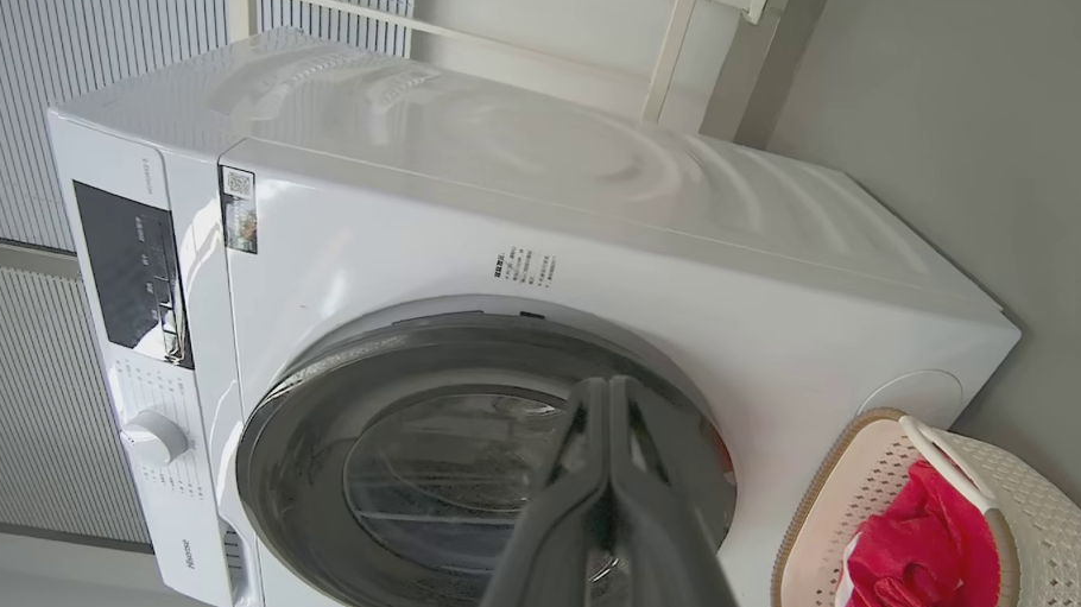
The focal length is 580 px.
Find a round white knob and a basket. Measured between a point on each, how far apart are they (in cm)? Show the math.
Round white knob: pixel (155, 440), depth ≈ 55.5 cm
Basket: pixel (1062, 567), depth ≈ 36.3 cm
Offset in the image plane ≈ 72.2 cm
Depth offset = 55.5 - 36.3 = 19.2 cm
Distance = √(offset in the image plane² + depth offset²) = √(72.2² + 19.2²) = 74.7 cm
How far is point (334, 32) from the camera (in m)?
1.22
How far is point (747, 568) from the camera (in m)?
0.67
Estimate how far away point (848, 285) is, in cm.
48.5
